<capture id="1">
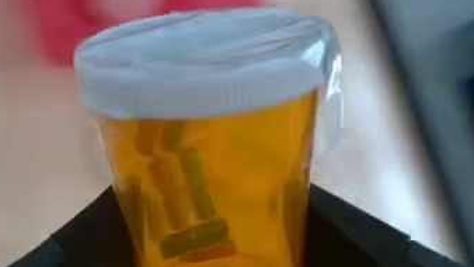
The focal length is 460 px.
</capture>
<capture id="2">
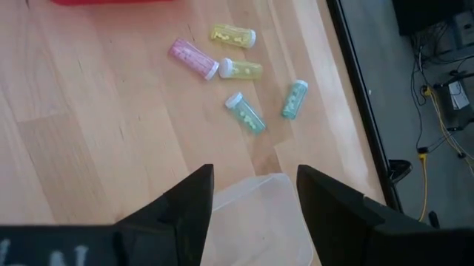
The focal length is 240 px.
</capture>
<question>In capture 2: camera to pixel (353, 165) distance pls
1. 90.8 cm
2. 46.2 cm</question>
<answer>2</answer>
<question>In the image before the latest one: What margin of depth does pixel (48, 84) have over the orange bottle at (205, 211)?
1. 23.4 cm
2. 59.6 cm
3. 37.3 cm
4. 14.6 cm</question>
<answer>1</answer>
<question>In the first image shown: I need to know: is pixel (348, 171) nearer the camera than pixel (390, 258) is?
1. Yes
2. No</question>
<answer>2</answer>
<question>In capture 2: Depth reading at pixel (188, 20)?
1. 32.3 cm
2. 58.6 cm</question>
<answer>1</answer>
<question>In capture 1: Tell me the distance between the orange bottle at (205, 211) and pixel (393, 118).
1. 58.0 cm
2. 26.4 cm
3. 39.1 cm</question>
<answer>1</answer>
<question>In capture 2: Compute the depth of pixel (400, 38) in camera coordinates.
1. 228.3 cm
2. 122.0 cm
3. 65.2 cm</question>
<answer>1</answer>
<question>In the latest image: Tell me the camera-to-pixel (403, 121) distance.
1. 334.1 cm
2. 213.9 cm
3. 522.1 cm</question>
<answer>2</answer>
